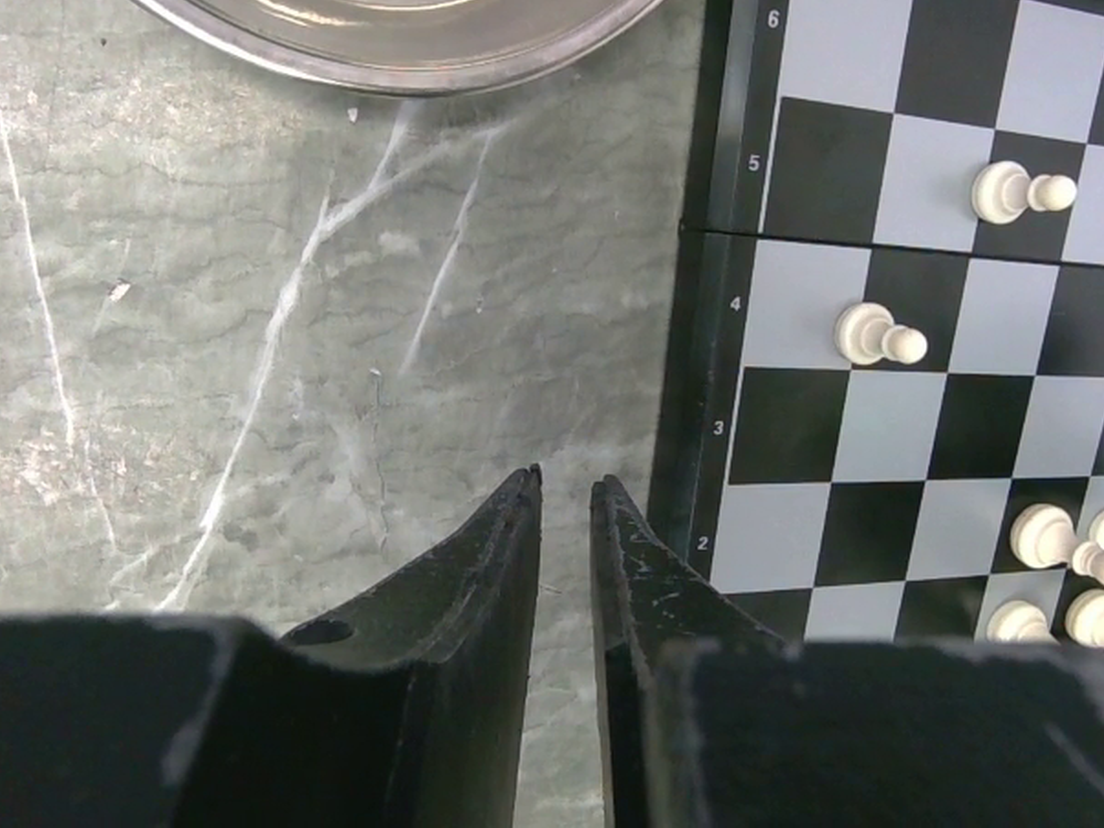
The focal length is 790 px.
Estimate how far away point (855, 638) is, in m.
0.233
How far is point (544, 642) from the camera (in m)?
0.221
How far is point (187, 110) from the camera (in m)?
0.162
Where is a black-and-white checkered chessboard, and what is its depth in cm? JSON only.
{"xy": [936, 63], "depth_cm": 19.3}
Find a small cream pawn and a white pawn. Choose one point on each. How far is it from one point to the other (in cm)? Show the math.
Small cream pawn: at (870, 337), depth ≈ 20.0 cm
White pawn: at (1006, 191), depth ≈ 20.0 cm
Difference in the image plane ≈ 5.1 cm
Depth difference = 20.0 − 20.0 = 0.0 cm
Total distance = √(difference in the image plane² + depth difference²) = √(5.1² + 0.0²) = 5.1 cm
